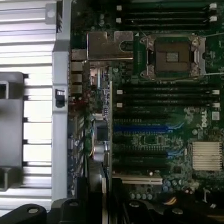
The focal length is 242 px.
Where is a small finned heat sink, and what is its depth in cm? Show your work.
Location: (207, 155)
Edge pixels: (192, 156), (222, 156)
Size in pixels = 222 - 192 = 30 px
Actual size ~ 4.6 cm
Depth = focal length * actual size / size in pixels = 242 * 4.6 / 30 = 37.1 cm
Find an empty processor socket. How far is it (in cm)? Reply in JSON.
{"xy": [172, 55], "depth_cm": 39.0}
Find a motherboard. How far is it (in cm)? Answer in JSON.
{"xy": [190, 127], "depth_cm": 38.6}
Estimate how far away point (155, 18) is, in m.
0.394
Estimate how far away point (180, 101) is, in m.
0.387
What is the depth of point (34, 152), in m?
0.432
